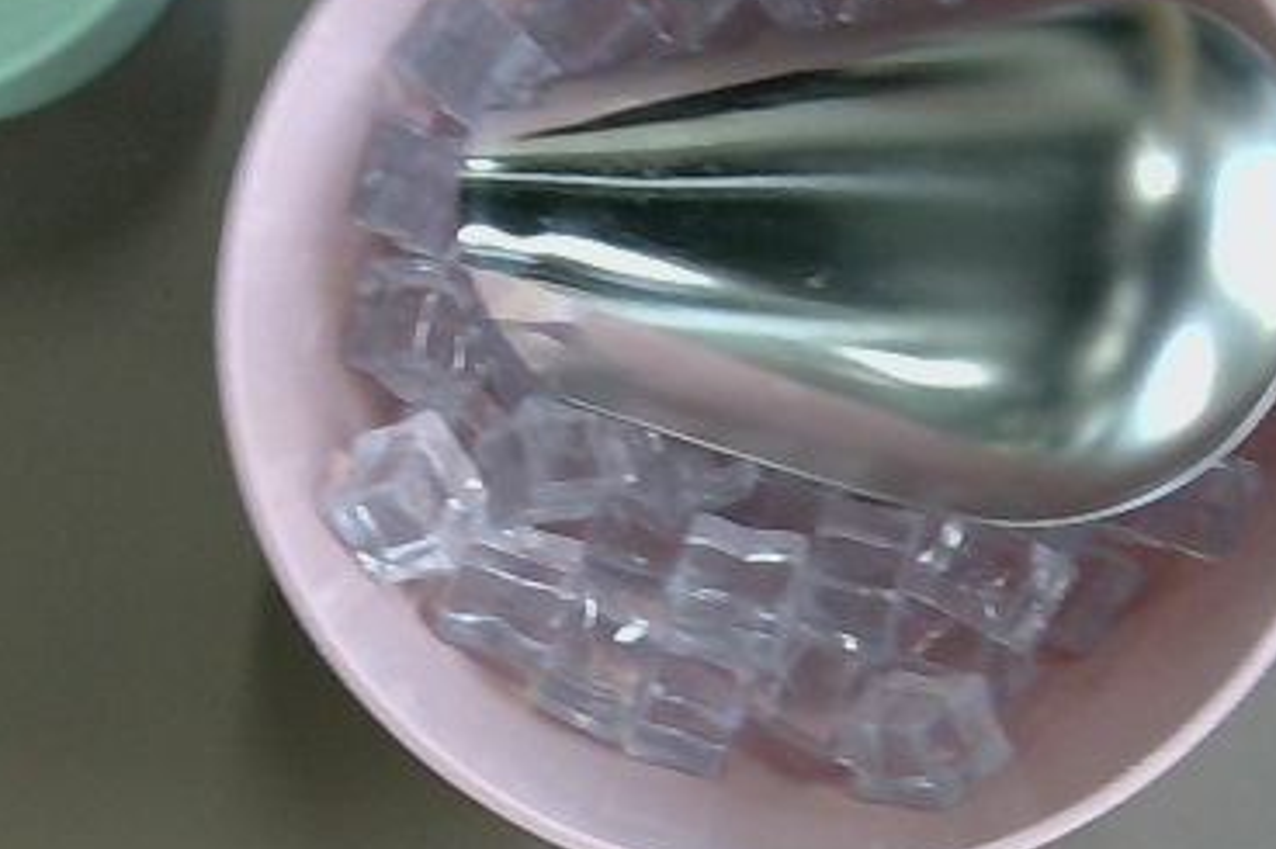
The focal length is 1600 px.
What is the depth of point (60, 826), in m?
0.369
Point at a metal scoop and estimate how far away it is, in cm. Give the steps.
Pixel: (1000, 268)
Endpoints: (1104, 0), (1166, 488)
Apparent size = √((1166 − 1104)² + (488 − 0)²) = 492 px
True size ≈ 8.4 cm
Distance from the camera = focal length × true size / apparent size = 1600 × 8.4 / 492 = 27.3 cm
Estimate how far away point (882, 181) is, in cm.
26.8
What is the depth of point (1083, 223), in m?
0.264
